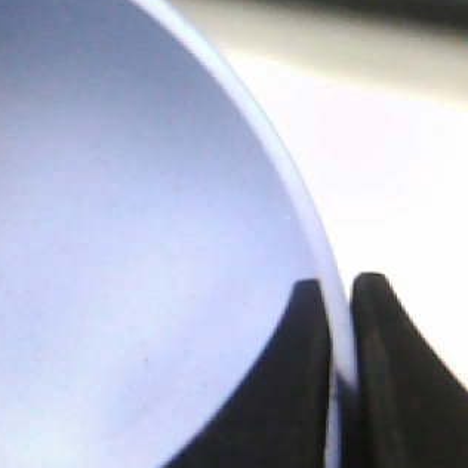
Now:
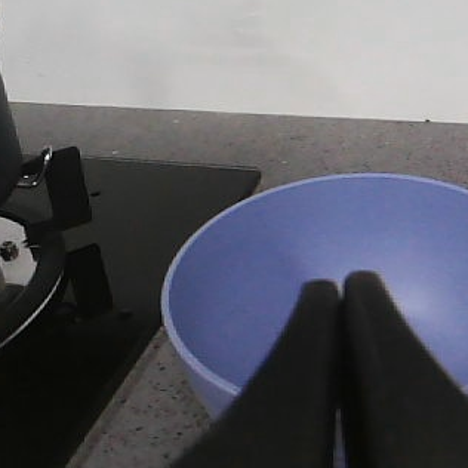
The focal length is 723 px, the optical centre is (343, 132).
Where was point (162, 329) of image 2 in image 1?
out of view
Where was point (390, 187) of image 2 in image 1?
out of view
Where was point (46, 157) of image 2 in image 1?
out of view
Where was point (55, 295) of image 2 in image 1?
out of view
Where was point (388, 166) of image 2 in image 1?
out of view
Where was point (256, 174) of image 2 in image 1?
out of view
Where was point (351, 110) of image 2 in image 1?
out of view
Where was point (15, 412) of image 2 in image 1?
out of view
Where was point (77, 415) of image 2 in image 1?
out of view
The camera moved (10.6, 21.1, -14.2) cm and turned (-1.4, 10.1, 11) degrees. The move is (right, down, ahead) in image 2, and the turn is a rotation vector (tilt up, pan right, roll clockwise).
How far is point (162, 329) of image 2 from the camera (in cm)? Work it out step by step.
Same point in image 1: out of view, so can't triangulate
Estimated depth: about 36.6 cm
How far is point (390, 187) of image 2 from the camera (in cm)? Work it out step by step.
Same point in image 1: out of view, so can't triangulate
Estimated depth: about 34.5 cm
